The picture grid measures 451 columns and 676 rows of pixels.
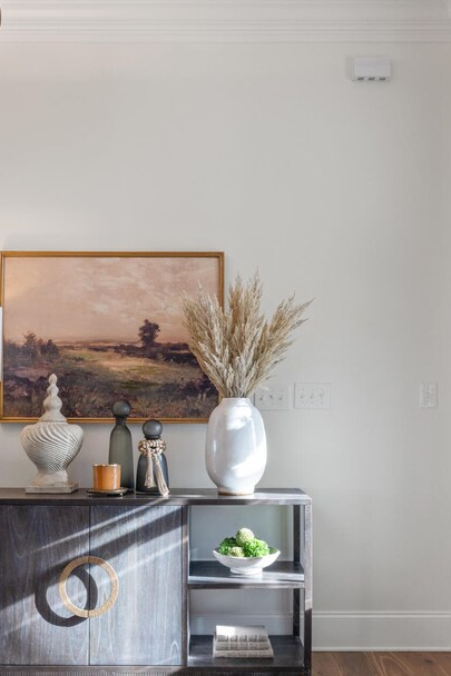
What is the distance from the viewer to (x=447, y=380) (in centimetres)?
335

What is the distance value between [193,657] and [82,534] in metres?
0.64

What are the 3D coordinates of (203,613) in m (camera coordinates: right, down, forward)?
(-0.09, 1.18, 3.20)

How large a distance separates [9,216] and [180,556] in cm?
164

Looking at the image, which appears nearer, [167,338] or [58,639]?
[58,639]

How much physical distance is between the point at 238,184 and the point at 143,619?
1862 mm

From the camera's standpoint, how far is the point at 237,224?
3388 mm

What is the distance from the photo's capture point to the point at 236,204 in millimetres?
3398

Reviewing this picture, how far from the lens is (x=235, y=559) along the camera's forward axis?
9.33 feet

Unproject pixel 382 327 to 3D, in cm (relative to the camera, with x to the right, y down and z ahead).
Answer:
(68, -4, 336)

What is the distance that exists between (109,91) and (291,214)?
953 millimetres

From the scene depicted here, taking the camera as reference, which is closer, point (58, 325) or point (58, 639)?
point (58, 639)

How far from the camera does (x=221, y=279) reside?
3.33 meters

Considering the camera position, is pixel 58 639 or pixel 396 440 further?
pixel 396 440

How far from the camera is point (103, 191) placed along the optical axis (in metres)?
3.39

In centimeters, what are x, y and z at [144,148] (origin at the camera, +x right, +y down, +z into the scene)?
(-35, -82, 342)

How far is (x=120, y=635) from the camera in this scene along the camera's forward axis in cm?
276

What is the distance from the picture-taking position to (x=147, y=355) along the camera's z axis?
10.8 feet

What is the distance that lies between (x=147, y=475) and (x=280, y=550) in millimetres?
670

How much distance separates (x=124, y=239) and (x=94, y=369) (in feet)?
1.90

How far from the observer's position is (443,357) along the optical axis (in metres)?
3.37
